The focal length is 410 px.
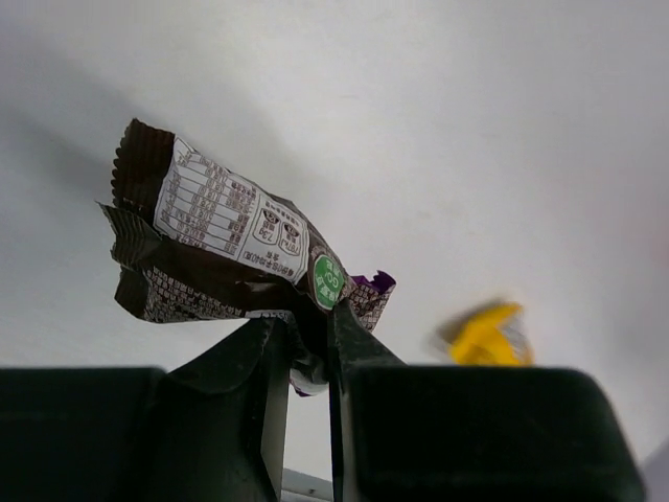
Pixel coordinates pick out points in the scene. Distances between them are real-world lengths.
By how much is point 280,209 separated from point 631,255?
33.1cm

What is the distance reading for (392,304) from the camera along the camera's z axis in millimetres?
252

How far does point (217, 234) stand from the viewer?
0.371ft

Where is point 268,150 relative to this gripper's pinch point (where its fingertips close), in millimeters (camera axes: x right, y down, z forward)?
(-20, -63, 31)

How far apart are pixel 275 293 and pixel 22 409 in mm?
88

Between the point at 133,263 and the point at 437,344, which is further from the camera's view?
the point at 437,344

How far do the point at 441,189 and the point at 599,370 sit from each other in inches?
12.11

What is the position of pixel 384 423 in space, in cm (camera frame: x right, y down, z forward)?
(0.4, 1.3, 3.1)

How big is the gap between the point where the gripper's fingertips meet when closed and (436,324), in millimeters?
152

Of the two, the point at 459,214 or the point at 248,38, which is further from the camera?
the point at 459,214

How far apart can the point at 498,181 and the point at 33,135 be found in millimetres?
225

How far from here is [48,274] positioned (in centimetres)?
16.9

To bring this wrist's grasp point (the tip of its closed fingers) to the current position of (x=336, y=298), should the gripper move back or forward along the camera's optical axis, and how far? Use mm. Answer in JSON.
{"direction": "back", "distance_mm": 21}

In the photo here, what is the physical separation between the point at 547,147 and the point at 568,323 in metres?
0.17

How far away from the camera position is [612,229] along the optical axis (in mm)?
301

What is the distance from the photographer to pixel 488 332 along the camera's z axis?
0.28 m

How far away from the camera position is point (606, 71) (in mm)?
230

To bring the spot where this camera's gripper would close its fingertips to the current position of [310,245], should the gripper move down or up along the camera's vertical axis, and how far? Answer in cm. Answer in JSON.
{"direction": "up", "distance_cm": 2.0}

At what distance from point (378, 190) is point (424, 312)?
9.6 cm

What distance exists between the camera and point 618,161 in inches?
10.60

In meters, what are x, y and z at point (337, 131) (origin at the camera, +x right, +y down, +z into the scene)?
(0.005, -0.057, 0.188)

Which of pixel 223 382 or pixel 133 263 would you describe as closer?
pixel 223 382

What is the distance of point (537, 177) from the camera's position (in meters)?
0.25

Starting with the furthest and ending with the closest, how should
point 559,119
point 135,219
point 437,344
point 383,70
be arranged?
point 437,344
point 559,119
point 383,70
point 135,219

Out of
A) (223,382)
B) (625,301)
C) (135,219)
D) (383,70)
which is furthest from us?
(625,301)

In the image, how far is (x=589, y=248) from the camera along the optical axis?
30.1 centimetres

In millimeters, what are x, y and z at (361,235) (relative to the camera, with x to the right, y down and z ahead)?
(18, -10, 219)
